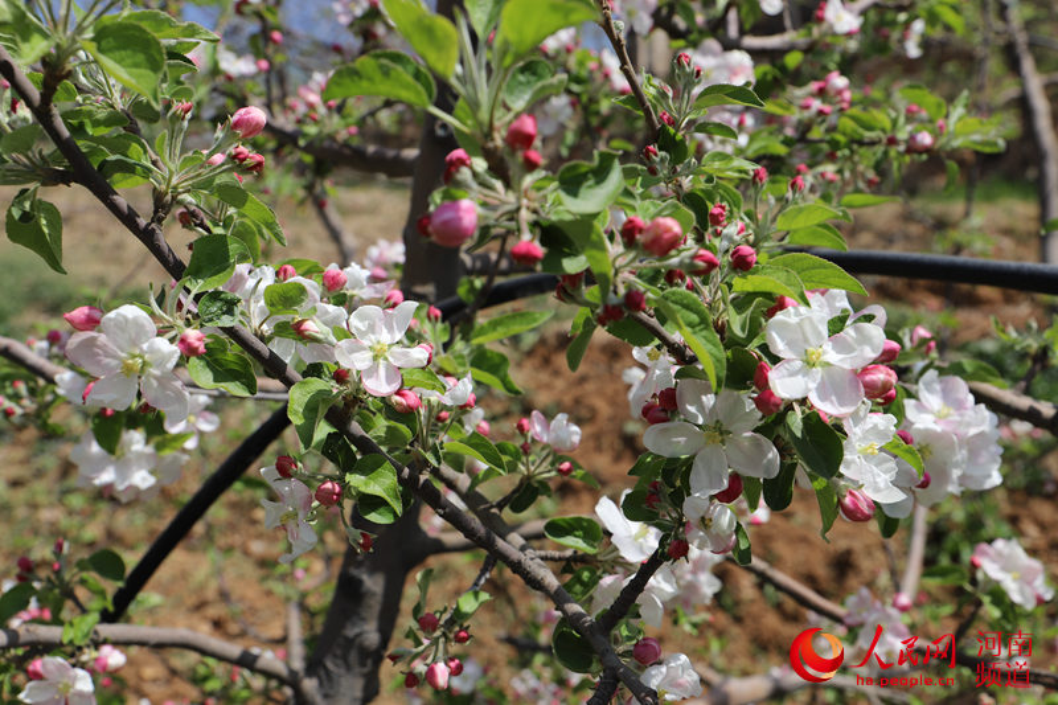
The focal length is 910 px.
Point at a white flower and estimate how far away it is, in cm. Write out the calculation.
Location: (714, 437)
Endpoints: (657, 423), (778, 470)
Size in pixels = sqrt((778 - 657)**2 + (470 - 423)**2) = 130 px
True size ~ 4.0 cm
Depth = focal length * true size / size in pixels = 910 * 4.0 / 130 = 28.0 cm
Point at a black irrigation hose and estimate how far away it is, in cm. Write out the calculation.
Location: (196, 508)
Endpoints: (103, 619), (286, 405)
Size in pixels = sqrt((286 - 103)**2 + (619 - 405)**2) = 282 px
True size ~ 13.6 cm
Depth = focal length * true size / size in pixels = 910 * 13.6 / 282 = 43.9 cm
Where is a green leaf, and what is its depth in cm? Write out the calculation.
Location: (382, 80)
Endpoints: (331, 78), (433, 81)
Size in pixels = sqrt((433 - 331)**2 + (81 - 78)**2) = 102 px
True size ~ 2.6 cm
Depth = focal length * true size / size in pixels = 910 * 2.6 / 102 = 23.2 cm
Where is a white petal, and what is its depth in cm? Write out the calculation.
Location: (673, 439)
Endpoints: (643, 438), (704, 439)
Size in pixels = sqrt((704 - 643)**2 + (439 - 438)**2) = 61 px
True size ~ 1.9 cm
Depth = focal length * true size / size in pixels = 910 * 1.9 / 61 = 28.3 cm
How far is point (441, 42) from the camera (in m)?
0.215
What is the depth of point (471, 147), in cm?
23.8
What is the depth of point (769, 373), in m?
0.273
